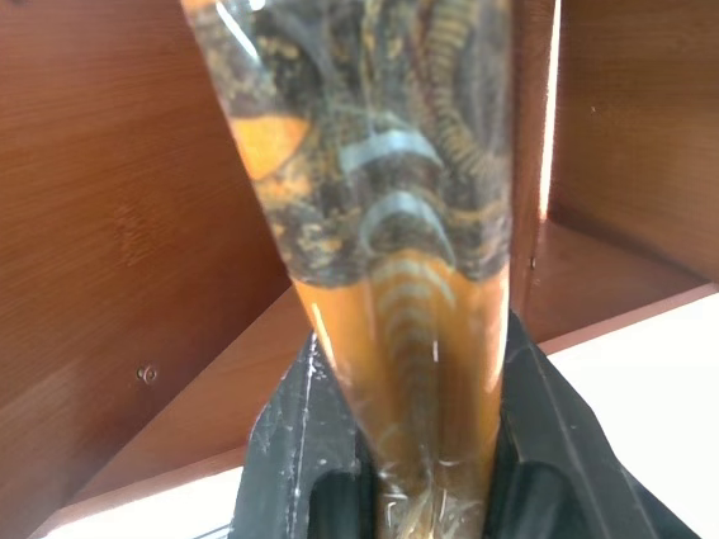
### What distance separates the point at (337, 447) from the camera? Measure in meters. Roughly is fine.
0.06 meters from the camera.

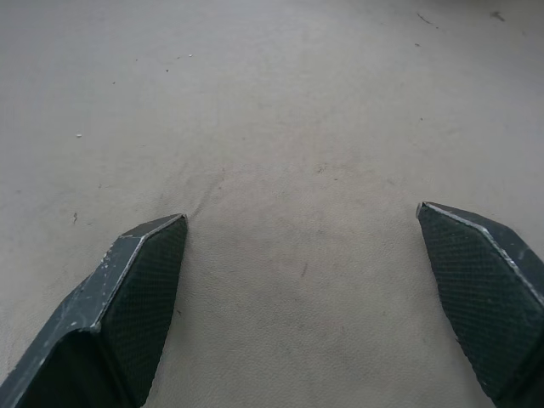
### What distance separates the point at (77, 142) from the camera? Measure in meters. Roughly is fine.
0.12 meters from the camera.

